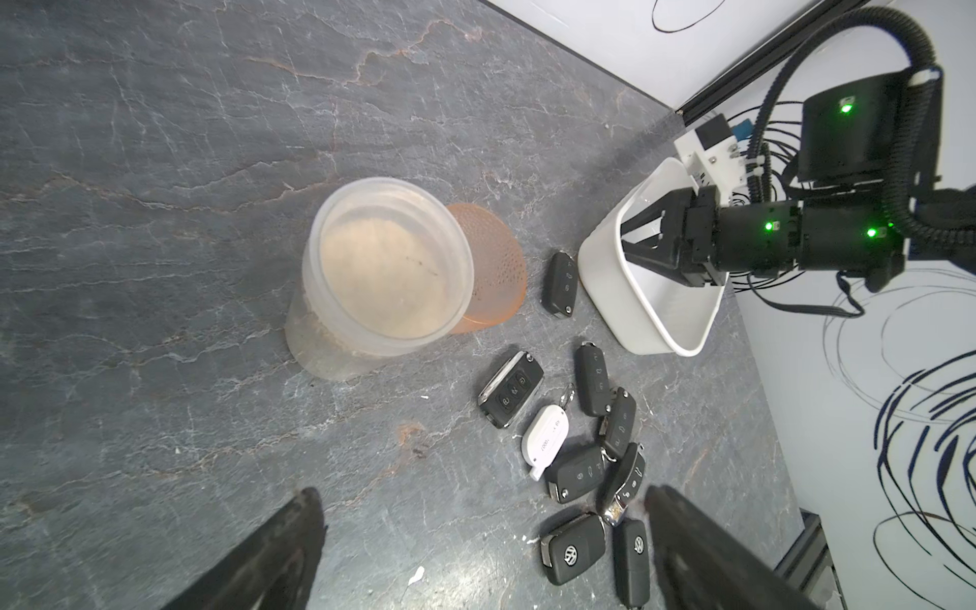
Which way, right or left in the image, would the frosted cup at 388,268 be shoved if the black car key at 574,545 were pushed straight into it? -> left
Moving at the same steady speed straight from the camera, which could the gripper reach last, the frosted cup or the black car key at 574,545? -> the black car key
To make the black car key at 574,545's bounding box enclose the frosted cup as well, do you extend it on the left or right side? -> left
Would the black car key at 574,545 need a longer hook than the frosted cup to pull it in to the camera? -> yes
